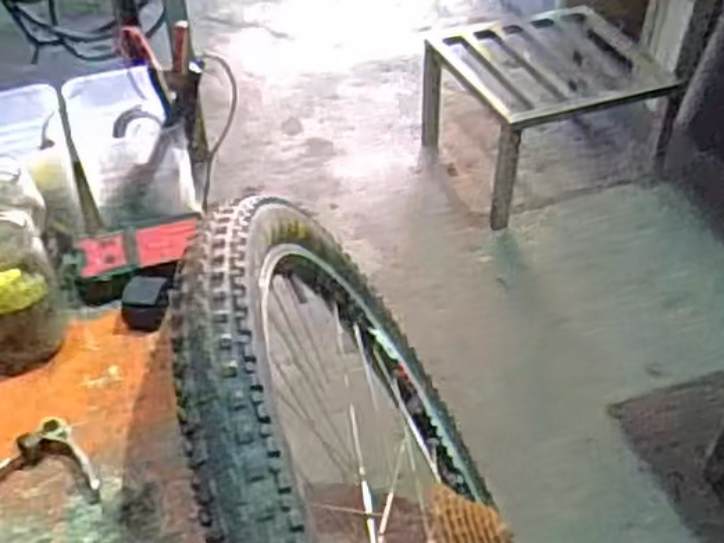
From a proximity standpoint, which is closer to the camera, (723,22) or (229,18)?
(723,22)

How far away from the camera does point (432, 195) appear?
5.353 ft

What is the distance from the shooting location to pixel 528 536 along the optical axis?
1101 millimetres

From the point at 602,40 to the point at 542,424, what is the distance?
0.829 metres

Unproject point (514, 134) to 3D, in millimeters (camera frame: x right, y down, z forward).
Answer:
(240, -215, 1414)

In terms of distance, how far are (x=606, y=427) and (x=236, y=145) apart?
916 mm

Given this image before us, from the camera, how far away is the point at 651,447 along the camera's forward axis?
3.871 ft

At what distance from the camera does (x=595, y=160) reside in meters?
1.721

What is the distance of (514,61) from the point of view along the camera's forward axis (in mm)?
1605

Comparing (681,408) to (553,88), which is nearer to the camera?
(681,408)

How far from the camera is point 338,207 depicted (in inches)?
61.56

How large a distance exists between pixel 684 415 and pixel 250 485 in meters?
0.899

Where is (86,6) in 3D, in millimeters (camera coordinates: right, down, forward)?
(-522, -504, 1763)

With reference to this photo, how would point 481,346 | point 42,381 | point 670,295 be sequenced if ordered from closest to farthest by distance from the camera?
point 42,381 → point 481,346 → point 670,295

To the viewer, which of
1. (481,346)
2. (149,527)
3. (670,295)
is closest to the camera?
(149,527)

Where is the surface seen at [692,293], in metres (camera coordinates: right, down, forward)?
(0.538, 0.036, 1.446)

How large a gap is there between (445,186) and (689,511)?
0.735m

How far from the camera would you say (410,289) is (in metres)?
1.366

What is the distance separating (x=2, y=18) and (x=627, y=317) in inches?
49.16

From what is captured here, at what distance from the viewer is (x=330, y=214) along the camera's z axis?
1.566m

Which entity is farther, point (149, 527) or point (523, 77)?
point (523, 77)

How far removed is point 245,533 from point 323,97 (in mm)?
1493

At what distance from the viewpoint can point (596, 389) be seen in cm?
123.2
